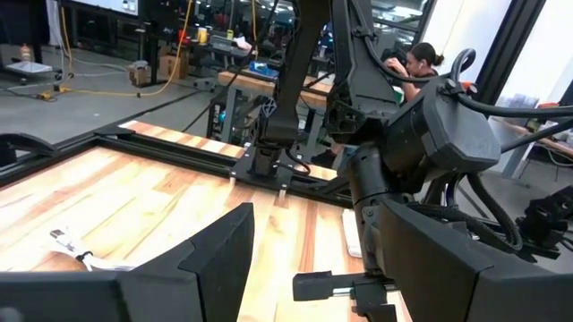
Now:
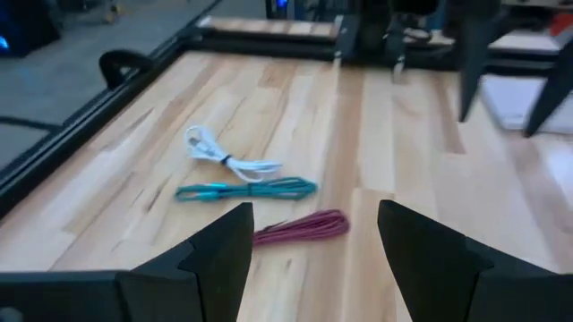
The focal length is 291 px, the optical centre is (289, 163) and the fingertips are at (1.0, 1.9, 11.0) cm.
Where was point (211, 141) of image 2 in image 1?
[77, 237]
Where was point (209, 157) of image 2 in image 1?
[67, 252]
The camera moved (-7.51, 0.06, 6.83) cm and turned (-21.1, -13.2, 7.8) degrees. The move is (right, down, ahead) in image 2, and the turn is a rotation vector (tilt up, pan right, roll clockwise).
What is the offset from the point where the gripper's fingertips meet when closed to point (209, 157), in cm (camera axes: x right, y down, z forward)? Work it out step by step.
Same point in image 1: (67, 252)
Lens distortion: small, but there's too little parallax to triangulate reliably
Estimated depth ≈ 34.4 cm
Right of the camera = (x - centre x) · depth / focal length = (209 - 289) · 34.4 / 291 = -9.5 cm
Down from the camera = (y - centre y) · depth / focal length = (157 - 163) · 34.4 / 291 = -0.7 cm
Offset = (right, down, depth) - fingertips = (-9.5, -0.7, 34.4) - (1.0, 1.9, 11.0) = (-10.5, -2.6, 23.4) cm
Would closing now pinch that exact spot? no
